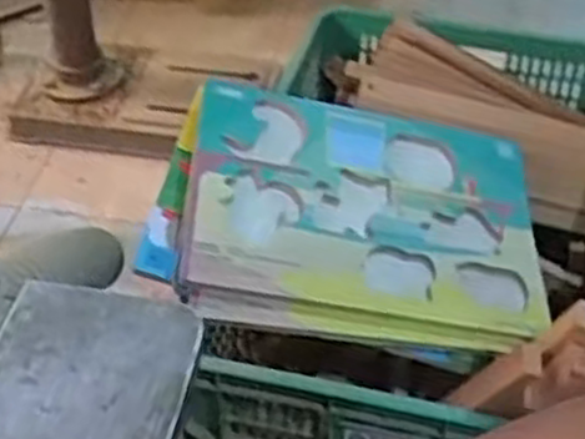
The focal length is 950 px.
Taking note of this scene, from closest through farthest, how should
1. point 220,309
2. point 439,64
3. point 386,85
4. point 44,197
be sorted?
point 220,309
point 386,85
point 439,64
point 44,197

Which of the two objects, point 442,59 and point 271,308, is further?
point 442,59

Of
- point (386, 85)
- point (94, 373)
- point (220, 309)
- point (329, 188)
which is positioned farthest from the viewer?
point (386, 85)

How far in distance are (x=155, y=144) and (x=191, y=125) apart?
0.521m

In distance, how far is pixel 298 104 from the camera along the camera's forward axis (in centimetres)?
96.5

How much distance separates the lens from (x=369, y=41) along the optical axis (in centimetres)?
123.4

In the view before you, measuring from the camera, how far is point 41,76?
4.945ft

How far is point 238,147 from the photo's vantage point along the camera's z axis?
0.930 meters

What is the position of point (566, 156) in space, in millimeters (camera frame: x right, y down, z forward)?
(309, -71, 1062)

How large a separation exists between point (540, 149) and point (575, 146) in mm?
41

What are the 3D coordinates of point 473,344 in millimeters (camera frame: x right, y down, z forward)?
(167, 115, 873)

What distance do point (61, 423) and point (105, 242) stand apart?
0.550m

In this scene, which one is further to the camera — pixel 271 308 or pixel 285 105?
pixel 285 105

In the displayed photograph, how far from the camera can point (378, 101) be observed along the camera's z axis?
1.076 meters

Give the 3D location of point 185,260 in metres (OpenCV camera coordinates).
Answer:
(-0.096, 0.036, 0.846)

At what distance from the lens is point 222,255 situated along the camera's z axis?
84.9 cm

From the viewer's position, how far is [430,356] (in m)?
0.878

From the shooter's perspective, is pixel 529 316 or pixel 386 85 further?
pixel 386 85

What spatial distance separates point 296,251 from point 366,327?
0.095 m

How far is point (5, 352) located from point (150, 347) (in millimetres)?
79

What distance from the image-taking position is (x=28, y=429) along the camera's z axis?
1.614 feet

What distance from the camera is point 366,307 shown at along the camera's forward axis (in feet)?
2.832

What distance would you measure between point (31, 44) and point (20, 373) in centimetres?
123.4
